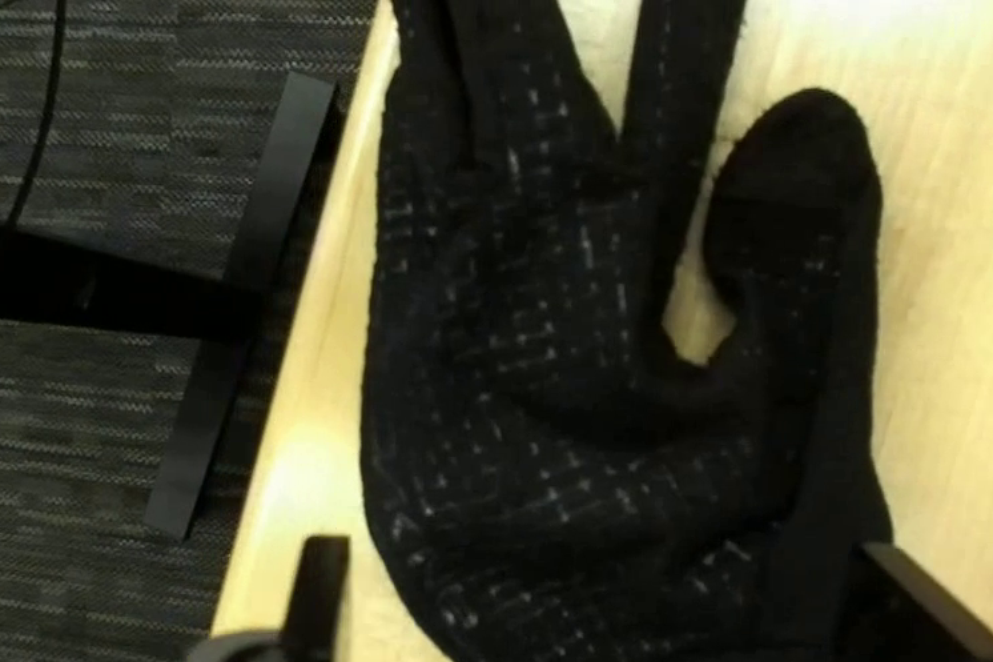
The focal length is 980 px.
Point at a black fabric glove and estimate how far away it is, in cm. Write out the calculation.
Location: (626, 498)
Edges: (364, 409), (869, 399)
Size in the image = sqrt((869 - 364)**2 + (409 - 399)**2) = 505 px
Physical size ~ 9.7 cm
Depth = focal length * physical size / size in the image = 980 * 9.7 / 505 = 18.8 cm
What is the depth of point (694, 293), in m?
0.20
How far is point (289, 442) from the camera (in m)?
0.23
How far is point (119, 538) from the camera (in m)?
1.29
